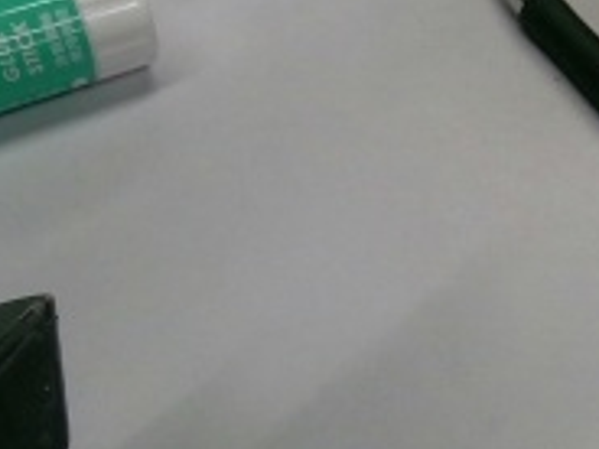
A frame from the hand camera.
- Out of pixel (268, 330) and pixel (571, 105), which is closer in? Use a full sentence.
- Comparing pixel (268, 330) and pixel (571, 105), the smaller distance from the camera belongs to pixel (268, 330).
- the depth at pixel (73, 4)? Report lengths in metres. Use a full sentence.
- The estimated depth of pixel (73, 4) from the camera is 0.152 m.
- What distance is pixel (548, 447) from the camera at? Report lengths in metres. Use a full sentence.
- Pixel (548, 447) has a depth from the camera of 0.132 m.
- distance from camera to pixel (232, 431)? Report lengths in metres. Use a full sentence.
- In this image, the depth of pixel (232, 431) is roughly 0.129 m.
- Along the viewing direction, how far away is pixel (63, 170)? Report lengths in metres. Use a full sentence.
- The depth at pixel (63, 170) is 0.157 m.
